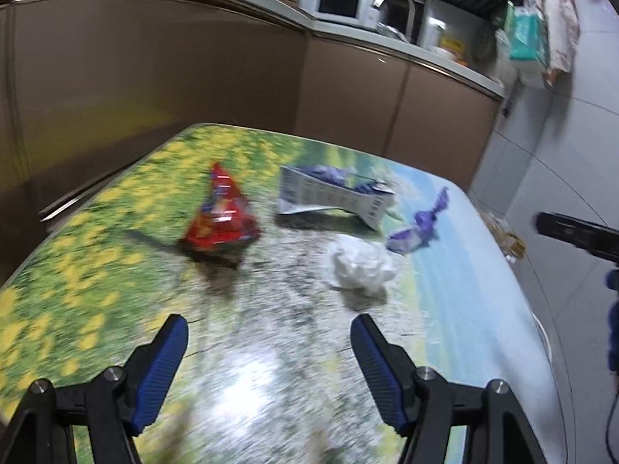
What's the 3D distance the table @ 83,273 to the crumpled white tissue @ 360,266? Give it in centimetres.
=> 24.0 centimetres.
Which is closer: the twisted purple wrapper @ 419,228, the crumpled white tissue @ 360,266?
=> The crumpled white tissue.
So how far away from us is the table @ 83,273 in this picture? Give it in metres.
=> 0.207 metres.
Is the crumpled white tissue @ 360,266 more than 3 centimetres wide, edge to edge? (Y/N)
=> Y.
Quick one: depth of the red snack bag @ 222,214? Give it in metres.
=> 0.202 metres.
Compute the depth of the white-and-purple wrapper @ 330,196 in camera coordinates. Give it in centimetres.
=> 28.4 centimetres.
